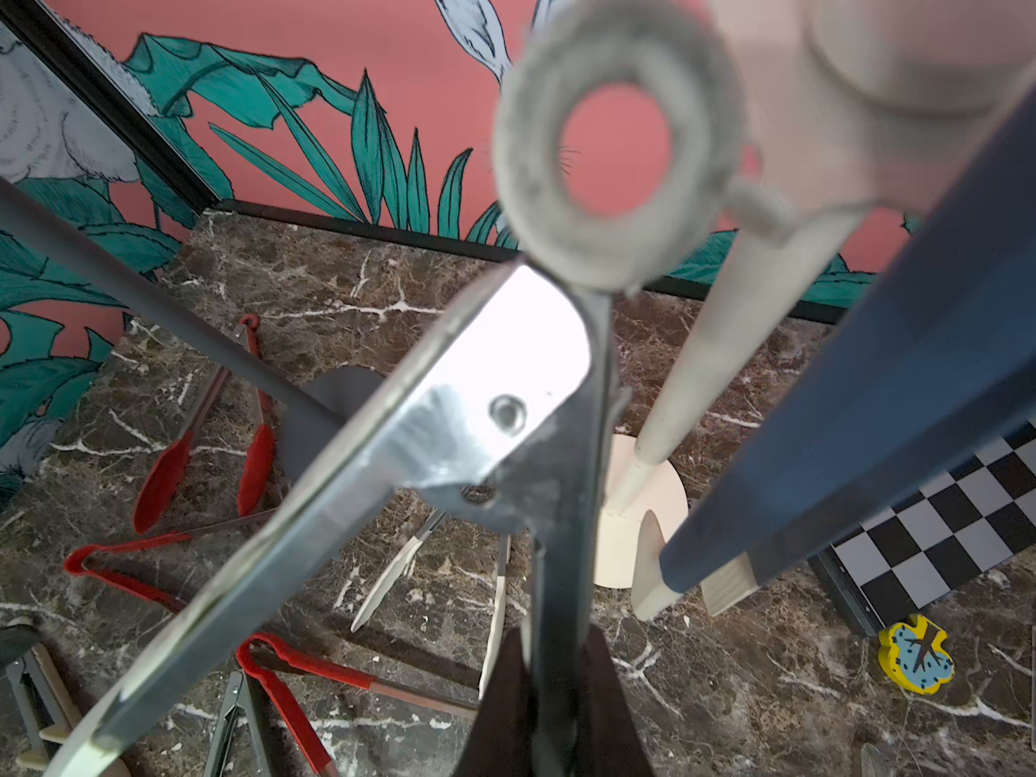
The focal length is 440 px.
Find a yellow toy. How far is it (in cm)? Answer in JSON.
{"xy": [917, 665], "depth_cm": 35.4}
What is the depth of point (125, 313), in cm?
61.4
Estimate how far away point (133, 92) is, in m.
0.528
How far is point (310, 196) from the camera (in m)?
0.608
